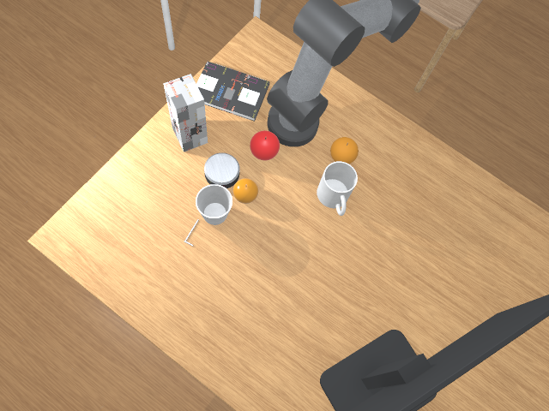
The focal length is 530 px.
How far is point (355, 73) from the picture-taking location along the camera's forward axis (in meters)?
2.439

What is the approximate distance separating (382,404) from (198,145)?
2.500 ft

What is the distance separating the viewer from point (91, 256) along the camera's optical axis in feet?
3.971

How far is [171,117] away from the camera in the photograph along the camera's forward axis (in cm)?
126.1

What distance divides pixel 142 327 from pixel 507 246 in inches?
34.85

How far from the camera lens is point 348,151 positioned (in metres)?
1.290

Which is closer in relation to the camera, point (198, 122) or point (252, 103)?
point (198, 122)

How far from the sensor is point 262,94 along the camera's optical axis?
1383mm

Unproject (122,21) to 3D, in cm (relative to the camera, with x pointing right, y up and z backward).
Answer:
(-69.4, 84.0, -244.0)

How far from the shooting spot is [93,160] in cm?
218.3

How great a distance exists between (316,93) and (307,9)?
206 millimetres

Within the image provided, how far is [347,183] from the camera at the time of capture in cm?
129.7

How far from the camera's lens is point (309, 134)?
4.355 feet

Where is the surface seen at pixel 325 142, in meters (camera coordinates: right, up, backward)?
(0.131, 0.162, -1.363)

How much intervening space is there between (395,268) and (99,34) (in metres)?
1.820

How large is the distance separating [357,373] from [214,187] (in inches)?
20.45

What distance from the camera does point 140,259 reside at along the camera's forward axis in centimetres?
121.7

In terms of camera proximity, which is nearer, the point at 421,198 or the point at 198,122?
the point at 198,122

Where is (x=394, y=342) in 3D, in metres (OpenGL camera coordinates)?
(0.267, -0.305, -1.183)

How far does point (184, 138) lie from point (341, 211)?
0.408m
